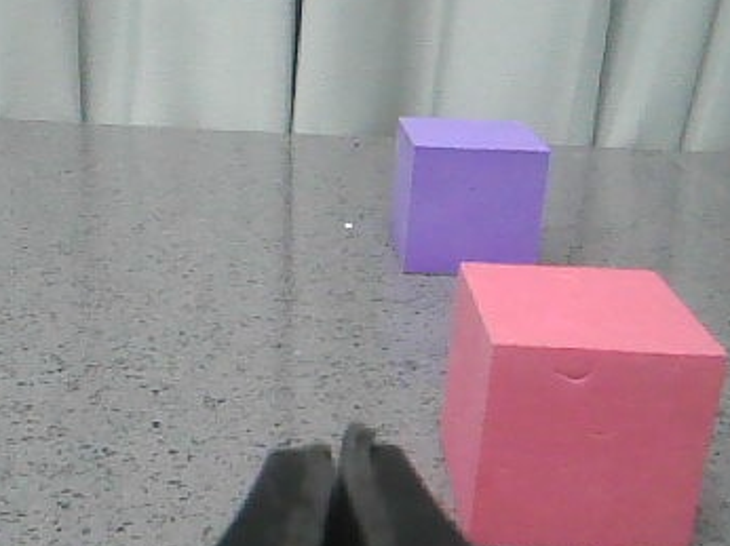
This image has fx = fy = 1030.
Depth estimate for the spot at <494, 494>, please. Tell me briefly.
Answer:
Looking through the camera, the spot at <494, 494> is about 10.7 in away.
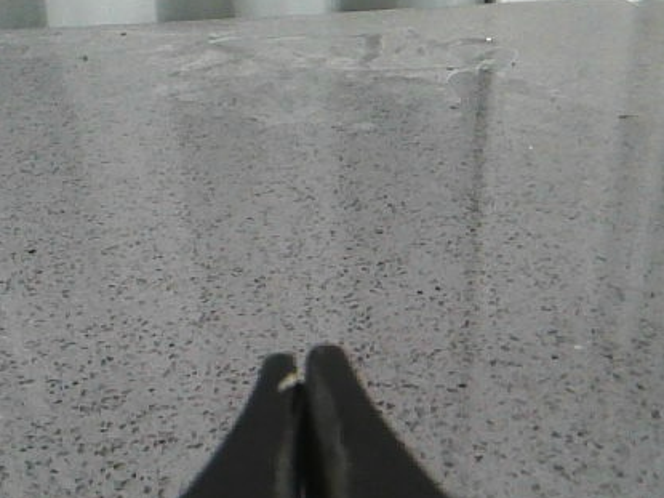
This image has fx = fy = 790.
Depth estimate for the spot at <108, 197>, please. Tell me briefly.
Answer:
Looking through the camera, the spot at <108, 197> is about 14.9 in away.
